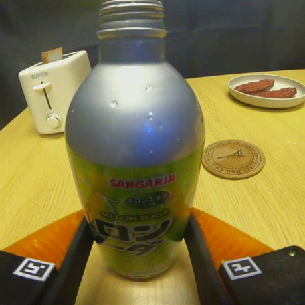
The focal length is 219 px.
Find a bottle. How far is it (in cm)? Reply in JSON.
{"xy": [134, 144], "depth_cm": 7.7}
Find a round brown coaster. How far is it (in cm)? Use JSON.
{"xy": [234, 158], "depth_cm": 28.4}
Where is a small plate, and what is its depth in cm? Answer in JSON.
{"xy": [267, 103], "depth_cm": 39.5}
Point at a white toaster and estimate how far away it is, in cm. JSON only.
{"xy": [54, 90], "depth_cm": 39.5}
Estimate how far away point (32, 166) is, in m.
0.350
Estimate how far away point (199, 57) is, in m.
0.752
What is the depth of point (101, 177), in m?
0.083
